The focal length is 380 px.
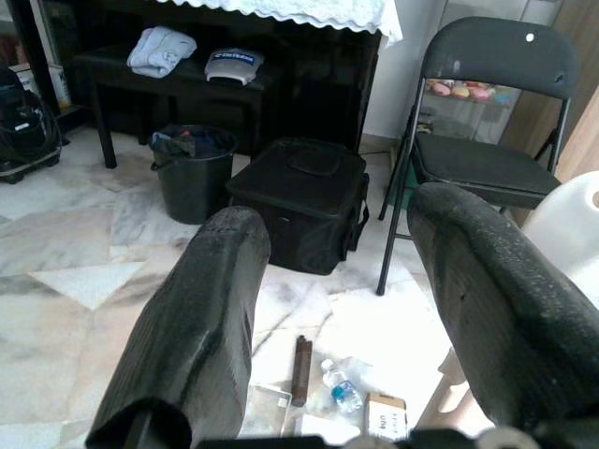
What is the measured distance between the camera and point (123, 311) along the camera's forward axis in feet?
3.123

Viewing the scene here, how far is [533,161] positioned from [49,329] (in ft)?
4.511

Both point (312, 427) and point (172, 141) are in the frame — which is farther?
point (172, 141)

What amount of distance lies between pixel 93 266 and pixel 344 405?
30.84 inches

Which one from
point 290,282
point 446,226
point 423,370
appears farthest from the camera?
point 290,282

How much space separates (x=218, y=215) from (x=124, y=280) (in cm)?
107.0

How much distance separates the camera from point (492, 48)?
1041 mm

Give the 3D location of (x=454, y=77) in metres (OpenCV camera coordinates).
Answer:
(0.439, -0.401, 1.065)

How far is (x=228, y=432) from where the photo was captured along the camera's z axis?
75 millimetres

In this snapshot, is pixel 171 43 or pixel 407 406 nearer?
pixel 407 406

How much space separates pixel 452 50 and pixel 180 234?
987 millimetres

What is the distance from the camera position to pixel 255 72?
4.032 feet

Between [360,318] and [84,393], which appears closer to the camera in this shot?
[84,393]

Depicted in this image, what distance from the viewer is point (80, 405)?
2.514 ft

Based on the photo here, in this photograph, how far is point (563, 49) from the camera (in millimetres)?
1028

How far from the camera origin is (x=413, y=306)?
1077mm

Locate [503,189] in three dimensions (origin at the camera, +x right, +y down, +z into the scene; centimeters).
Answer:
(48.9, -6.8, 90.0)

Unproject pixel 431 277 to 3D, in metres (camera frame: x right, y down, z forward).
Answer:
(0.031, 0.014, 0.087)

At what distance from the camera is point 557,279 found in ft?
0.199

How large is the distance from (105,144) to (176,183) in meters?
0.497

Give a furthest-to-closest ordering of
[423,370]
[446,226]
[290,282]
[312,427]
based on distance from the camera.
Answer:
[290,282] → [423,370] → [312,427] → [446,226]

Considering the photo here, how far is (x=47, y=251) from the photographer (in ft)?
3.573

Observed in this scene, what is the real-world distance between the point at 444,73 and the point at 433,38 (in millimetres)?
102
